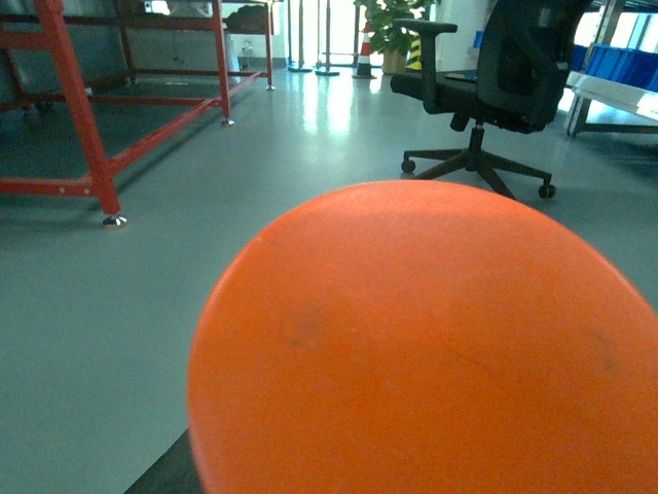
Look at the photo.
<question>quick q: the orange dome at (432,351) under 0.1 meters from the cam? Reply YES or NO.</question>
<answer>YES</answer>
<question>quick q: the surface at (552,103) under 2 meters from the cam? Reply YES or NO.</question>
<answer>YES</answer>
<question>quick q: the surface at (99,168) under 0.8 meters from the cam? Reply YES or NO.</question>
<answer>NO</answer>
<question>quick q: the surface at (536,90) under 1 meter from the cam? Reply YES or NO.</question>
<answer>NO</answer>
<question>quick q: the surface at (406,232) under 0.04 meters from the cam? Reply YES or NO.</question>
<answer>NO</answer>
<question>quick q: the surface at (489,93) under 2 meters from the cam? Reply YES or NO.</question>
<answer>YES</answer>
